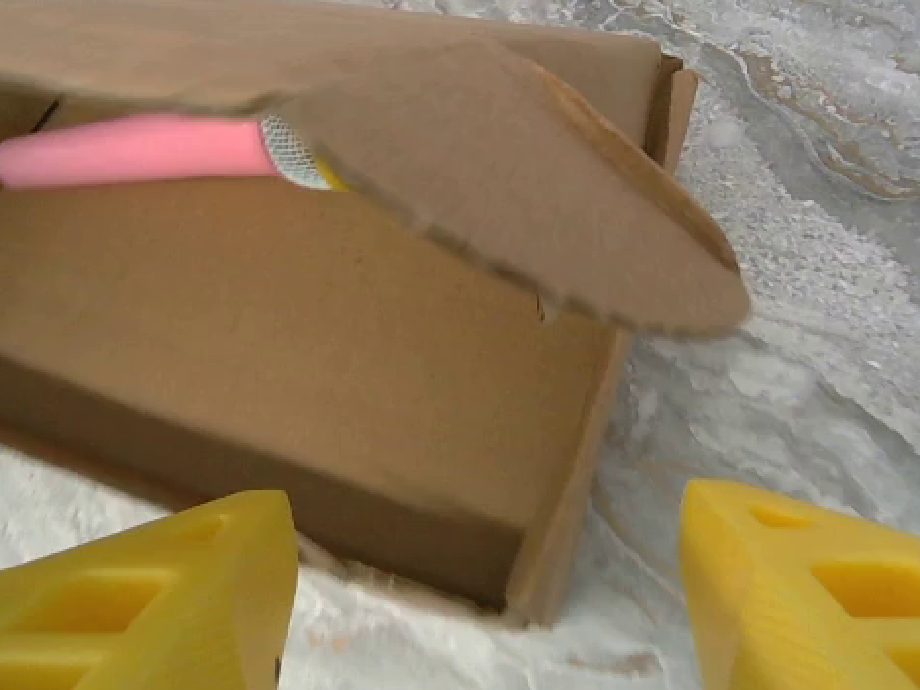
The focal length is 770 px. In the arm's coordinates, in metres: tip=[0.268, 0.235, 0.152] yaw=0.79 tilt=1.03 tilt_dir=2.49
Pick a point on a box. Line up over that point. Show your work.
Box: at (393, 349)
Going straight down, the gripper lands at: (588, 632)
Error right in the image ~ -0.057 m
Error up in the image ~ 0.086 m
Image right, in the arm's axes = (cos(yaw), sin(yaw)) = (cos(0.79), sin(0.79)) = (0.704, 0.710)
Image up, in the arm's axes = (-sin(yaw), cos(yaw)) = (-0.710, 0.704)
Move = error right * image right + error up * image up = -0.057 * (0.704, 0.710) + 0.086 * (-0.710, 0.704) = (-0.101, 0.020) m
Target = tip + move = (0.268, 0.235) + (-0.101, 0.020) = (0.167, 0.255) m
Length of the move = sqrt((-0.101)**2 + 0.020**2) = 0.103 m
Already lined up (within 0.02 m)? 0.103 >= 0.02, so no
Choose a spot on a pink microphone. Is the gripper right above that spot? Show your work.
Pink microphone: at (146, 147)
Going straight down, the gripper lands at: (588, 632)
Error right in the image ~ -0.151 m
Error up in the image ~ 0.166 m
Image right, in the arm's axes = (cos(yaw), sin(yaw)) = (cos(0.79), sin(0.79)) = (0.704, 0.710)
Image up, in the arm's axes = (-sin(yaw), cos(yaw)) = (-0.710, 0.704)
Move = error right * image right + error up * image up = -0.151 * (0.704, 0.710) + 0.166 * (-0.710, 0.704) = (-0.224, 0.010) m
Target = tip + move = (0.268, 0.235) + (-0.224, 0.010) = (0.044, 0.245) m
Length of the move = sqrt((-0.224)**2 + 0.010**2) = 0.224 m
Lined up (within 0.02 m)? 0.224 >= 0.02, so no
